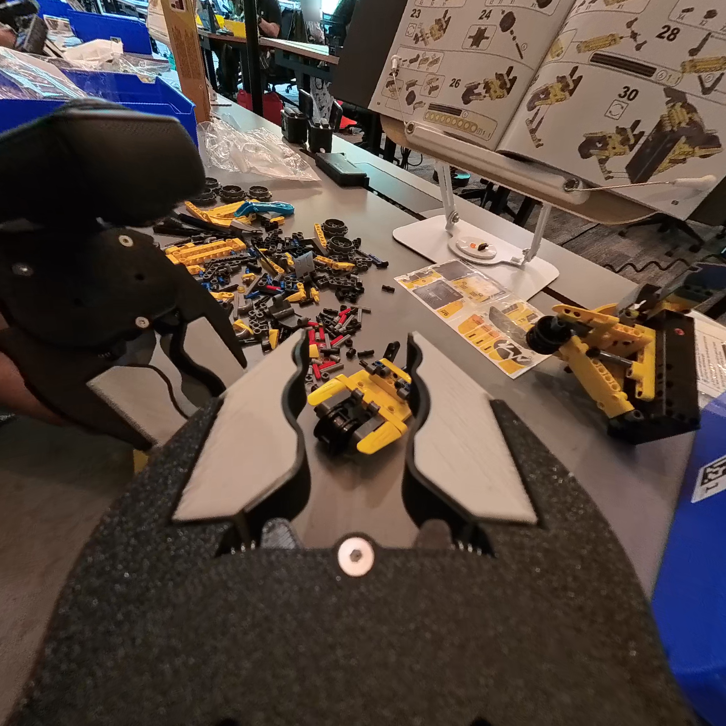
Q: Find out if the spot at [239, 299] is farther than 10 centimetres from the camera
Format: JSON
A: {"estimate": true}
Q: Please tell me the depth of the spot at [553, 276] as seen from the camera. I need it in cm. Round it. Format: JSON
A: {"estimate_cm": 45}
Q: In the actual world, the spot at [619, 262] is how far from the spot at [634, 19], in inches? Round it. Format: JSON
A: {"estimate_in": 109}
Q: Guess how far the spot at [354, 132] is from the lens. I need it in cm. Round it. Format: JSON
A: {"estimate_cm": 362}
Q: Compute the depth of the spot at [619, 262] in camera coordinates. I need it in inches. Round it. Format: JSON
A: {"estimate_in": 92}
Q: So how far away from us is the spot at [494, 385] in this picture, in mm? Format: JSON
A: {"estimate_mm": 291}
